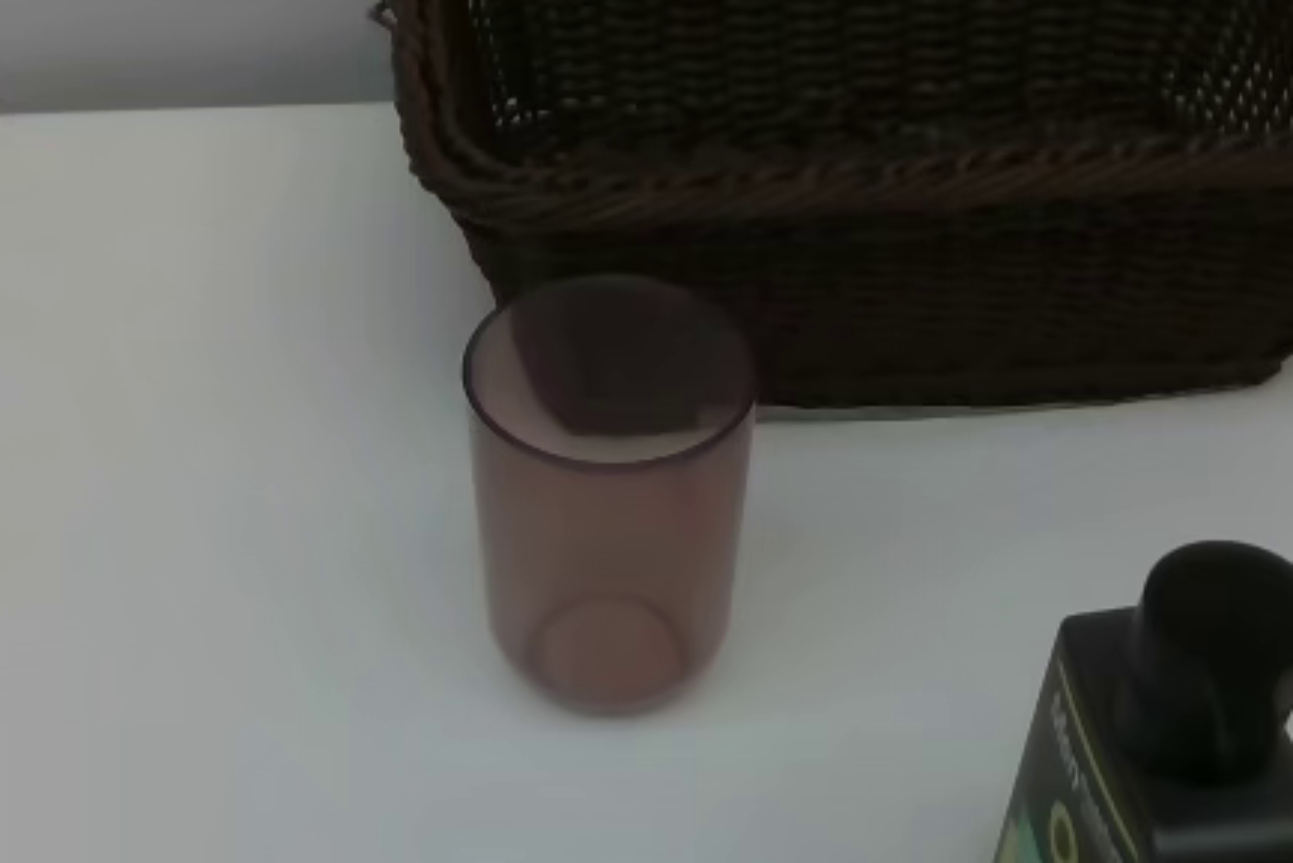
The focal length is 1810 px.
Set the gripper width for the cup: how wide is it in centimeters? Number only. Answer: 6.3
How long is the cup please in centimeters? Number only. Answer: 11.0
depth of the cup
Measure in centimeters. Number only. Answer: 40.3
